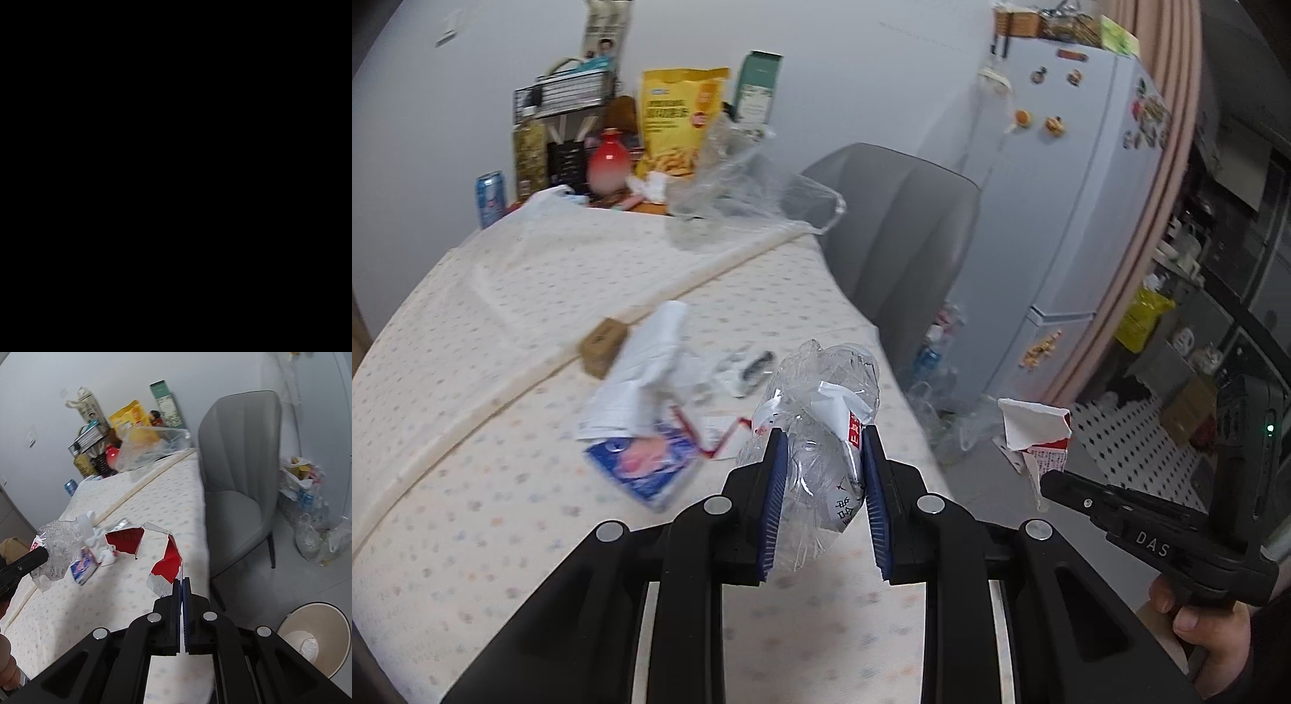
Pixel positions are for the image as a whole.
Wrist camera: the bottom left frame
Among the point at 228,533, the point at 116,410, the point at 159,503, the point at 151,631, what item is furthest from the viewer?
the point at 116,410

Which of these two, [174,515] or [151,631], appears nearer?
[151,631]

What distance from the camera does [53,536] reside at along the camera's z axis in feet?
0.548

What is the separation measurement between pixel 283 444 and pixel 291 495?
1.172 feet

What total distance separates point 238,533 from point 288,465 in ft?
2.247

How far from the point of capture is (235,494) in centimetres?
79.1

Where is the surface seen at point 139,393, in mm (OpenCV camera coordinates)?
(-216, -788, 788)

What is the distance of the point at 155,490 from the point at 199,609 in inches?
15.24

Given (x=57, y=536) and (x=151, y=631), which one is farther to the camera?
(x=57, y=536)

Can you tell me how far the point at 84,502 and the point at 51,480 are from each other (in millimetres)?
956

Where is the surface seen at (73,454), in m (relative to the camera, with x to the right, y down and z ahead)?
(-0.581, -0.427, 0.818)

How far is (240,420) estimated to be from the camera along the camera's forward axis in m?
0.592

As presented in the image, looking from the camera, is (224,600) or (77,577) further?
(224,600)

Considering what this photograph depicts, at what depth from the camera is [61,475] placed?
45.02 inches

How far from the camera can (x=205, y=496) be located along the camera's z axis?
880 millimetres

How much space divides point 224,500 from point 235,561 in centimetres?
32.7

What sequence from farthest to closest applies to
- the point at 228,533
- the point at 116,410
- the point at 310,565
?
1. the point at 116,410
2. the point at 310,565
3. the point at 228,533

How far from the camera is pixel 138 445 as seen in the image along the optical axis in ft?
1.599

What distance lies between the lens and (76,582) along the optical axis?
0.277 metres

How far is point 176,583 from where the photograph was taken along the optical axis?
0.111m

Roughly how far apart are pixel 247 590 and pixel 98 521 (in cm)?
82.4

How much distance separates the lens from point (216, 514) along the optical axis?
2.437 ft

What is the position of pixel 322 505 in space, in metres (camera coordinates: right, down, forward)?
(0.855, -0.145, 0.754)
